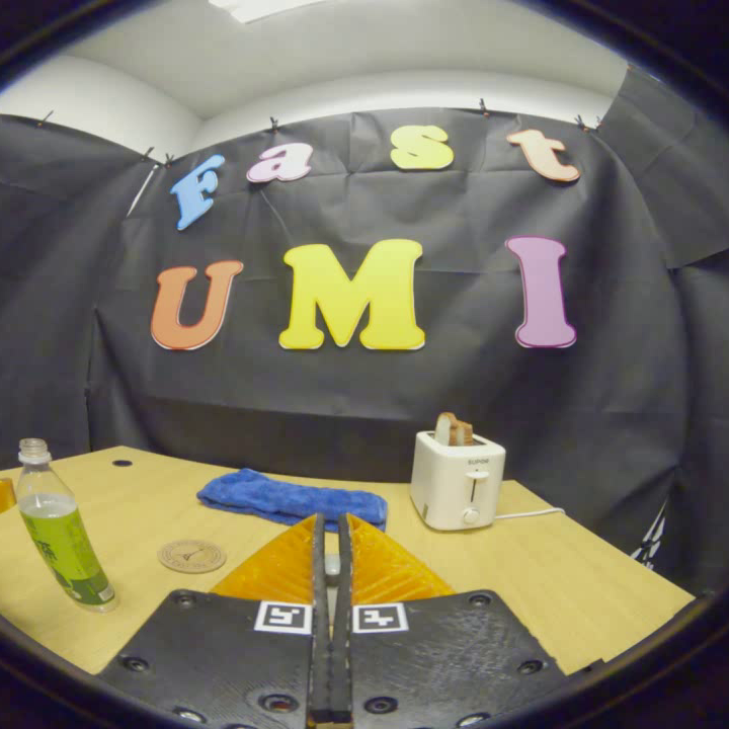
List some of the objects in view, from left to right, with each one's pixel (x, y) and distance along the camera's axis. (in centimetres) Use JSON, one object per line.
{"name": "orange letter", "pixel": [167, 331], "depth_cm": 90.3}
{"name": "round wooden coaster", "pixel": [184, 556], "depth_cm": 34.0}
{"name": "blue letter", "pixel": [190, 190], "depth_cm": 103.2}
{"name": "blue towel", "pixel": [248, 491], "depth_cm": 57.9}
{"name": "pink letter", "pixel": [287, 162], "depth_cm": 93.4}
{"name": "yellow letter", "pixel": [384, 280], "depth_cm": 77.1}
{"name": "yellow letter", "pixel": [416, 147], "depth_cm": 80.6}
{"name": "white toaster", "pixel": [453, 487], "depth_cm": 46.5}
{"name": "pink letter", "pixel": [545, 324], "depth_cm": 62.2}

